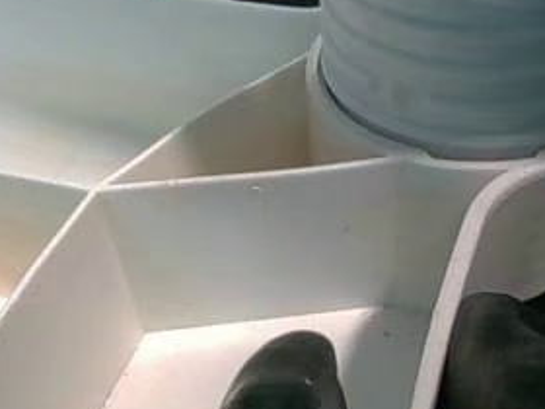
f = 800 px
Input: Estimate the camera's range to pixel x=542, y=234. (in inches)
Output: About 4.6 in.
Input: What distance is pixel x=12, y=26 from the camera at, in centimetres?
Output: Around 17.7 cm.
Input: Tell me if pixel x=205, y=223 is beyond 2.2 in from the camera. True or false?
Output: True.
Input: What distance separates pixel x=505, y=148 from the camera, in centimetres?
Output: About 10.5 cm from the camera.
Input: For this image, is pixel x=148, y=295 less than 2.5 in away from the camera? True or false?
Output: False.
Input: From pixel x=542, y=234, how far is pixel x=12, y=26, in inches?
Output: About 4.8 in apart.
